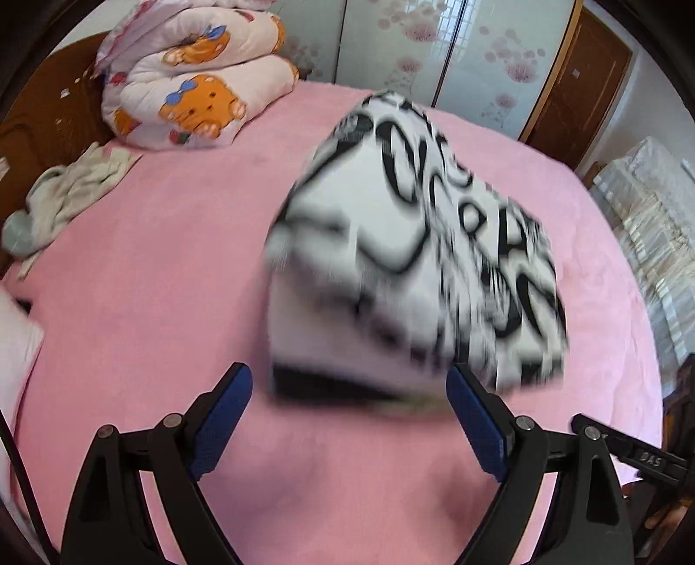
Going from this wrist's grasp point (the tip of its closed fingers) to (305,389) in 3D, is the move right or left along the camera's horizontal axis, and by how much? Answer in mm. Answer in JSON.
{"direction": "left", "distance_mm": 41}

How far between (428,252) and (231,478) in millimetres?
307

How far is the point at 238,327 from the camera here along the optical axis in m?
0.340

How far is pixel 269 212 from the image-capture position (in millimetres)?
465

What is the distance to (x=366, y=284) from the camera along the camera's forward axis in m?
0.122

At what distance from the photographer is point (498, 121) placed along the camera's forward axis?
1.455 metres

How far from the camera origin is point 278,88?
73.6 centimetres

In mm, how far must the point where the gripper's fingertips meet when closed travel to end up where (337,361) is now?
79

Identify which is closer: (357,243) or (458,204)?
(357,243)

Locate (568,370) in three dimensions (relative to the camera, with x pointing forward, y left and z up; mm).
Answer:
(359, -411, -141)

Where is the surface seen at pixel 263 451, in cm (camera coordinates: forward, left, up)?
(25.7, 9.6, -17.9)

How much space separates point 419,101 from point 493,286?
1.917m

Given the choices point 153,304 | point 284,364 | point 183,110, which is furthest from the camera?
point 183,110

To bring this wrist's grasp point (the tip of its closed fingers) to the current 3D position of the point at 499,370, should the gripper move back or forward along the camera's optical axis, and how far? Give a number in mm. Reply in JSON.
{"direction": "forward", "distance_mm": 57}

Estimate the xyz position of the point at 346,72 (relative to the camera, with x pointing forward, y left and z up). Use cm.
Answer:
(142.0, 0.5, 156.3)

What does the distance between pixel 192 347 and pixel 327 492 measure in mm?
248

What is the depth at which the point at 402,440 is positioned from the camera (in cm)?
28.5

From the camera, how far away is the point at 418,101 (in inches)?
59.76

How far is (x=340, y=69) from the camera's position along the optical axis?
1409 mm

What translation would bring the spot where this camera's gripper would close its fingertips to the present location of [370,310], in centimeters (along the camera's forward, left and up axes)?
(0.6, -1.2, 2.6)

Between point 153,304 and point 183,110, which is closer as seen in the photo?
point 153,304

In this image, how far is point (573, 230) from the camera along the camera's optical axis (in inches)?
24.57

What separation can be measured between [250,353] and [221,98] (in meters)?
0.677

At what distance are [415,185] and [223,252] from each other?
340 millimetres

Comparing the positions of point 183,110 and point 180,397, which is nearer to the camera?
point 180,397

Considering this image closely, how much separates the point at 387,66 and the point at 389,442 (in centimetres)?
202.7

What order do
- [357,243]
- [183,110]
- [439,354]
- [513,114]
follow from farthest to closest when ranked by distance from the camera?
[513,114] → [183,110] → [439,354] → [357,243]
